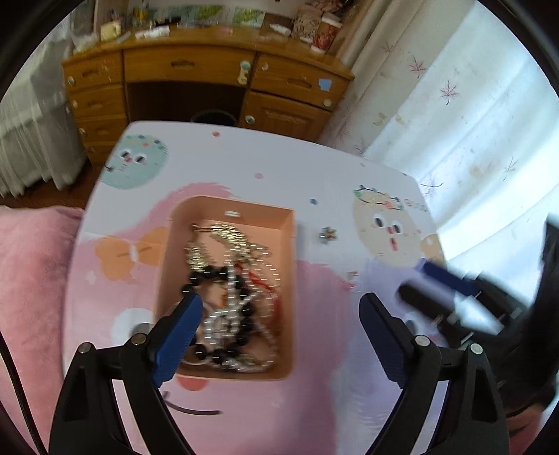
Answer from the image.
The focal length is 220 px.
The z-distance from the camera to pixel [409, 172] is 0.50 meters.
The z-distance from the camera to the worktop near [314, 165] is 0.36 meters.
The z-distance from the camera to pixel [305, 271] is 0.27 meters.
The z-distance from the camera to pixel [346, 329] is 0.25 meters.
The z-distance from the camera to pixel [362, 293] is 0.28 meters.
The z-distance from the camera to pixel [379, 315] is 0.09 meters.
